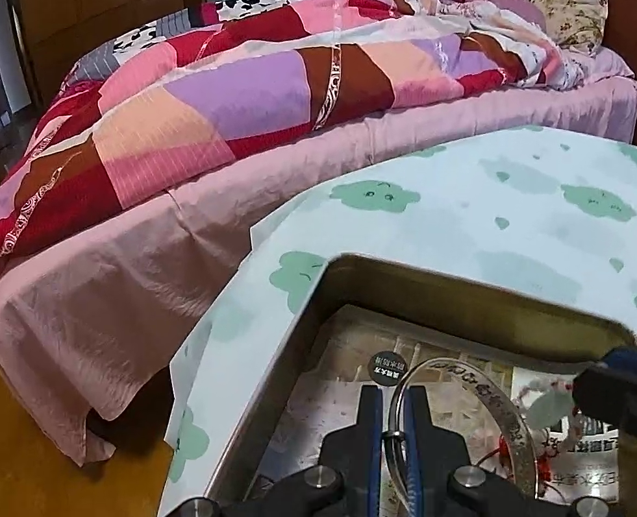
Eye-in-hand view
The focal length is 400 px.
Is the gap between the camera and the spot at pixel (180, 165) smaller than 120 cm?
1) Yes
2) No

1) Yes

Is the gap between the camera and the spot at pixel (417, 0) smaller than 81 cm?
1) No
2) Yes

1) No

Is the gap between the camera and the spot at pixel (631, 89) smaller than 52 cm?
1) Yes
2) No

2) No

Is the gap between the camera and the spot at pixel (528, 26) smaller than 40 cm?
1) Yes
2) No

2) No

